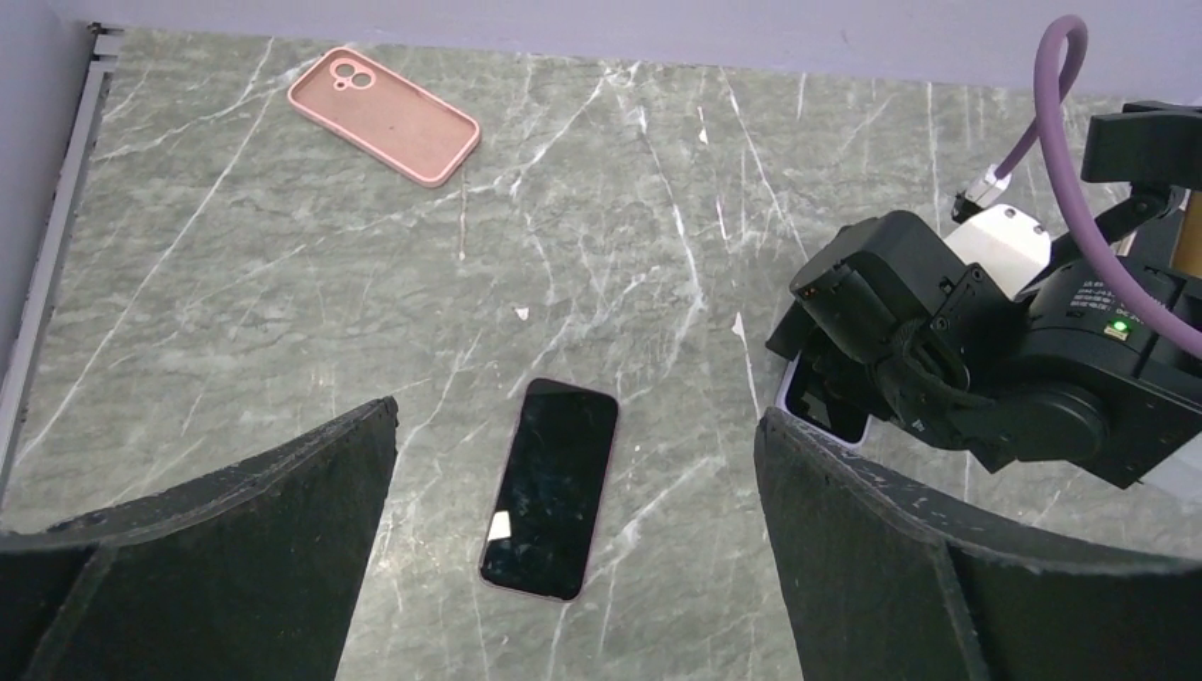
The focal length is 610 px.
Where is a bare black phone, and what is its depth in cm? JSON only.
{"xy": [550, 487], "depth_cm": 42.8}
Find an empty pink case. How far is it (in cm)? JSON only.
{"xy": [383, 114], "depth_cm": 52.1}
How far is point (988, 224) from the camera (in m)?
0.360
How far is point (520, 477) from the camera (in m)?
0.426
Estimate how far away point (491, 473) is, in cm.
42.9
